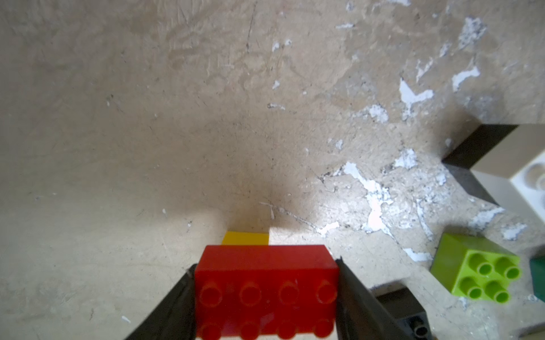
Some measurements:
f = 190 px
### what is distance between the point at x=308, y=32 and the point at x=322, y=117
Measure in centimeters. Just the number.
4.7

### From where this photo was taken, how far away is the point at x=322, y=117, in centimeters? Just the number.
12.1

### In this picture, how far from the camera is the point at x=313, y=61, in centimeters? Just the number.
11.5

### Which is farther away in this picture, the point at x=411, y=147 or the point at x=238, y=268?
point at x=411, y=147

### Looking at this photo, what's the depth of the point at x=301, y=103, in centimeters? Just the number.
12.0

### depth from camera for the point at x=308, y=32
Measure in centimeters. Just the number.
11.2

### distance from camera to the point at x=464, y=267, in centimeters? Just the number.
11.7

